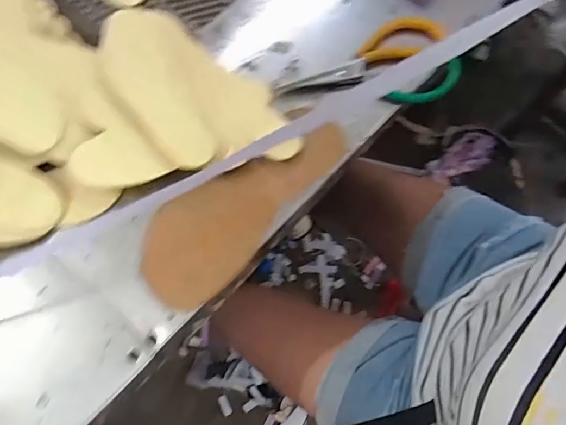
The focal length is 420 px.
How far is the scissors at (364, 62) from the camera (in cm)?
45.9
